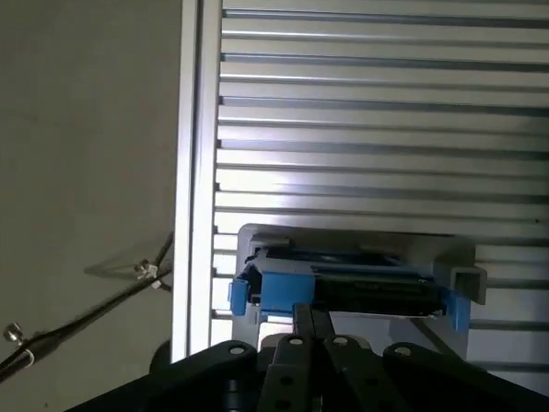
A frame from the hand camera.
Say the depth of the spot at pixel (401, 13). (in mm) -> Depth: 327 mm.
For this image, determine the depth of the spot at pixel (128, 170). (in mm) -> Approximately 1164 mm.
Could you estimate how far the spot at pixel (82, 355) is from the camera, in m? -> About 1.186 m from the camera.
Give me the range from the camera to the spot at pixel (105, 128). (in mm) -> 1169 mm.
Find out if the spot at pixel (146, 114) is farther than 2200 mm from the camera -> no
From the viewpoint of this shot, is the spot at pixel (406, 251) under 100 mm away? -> no
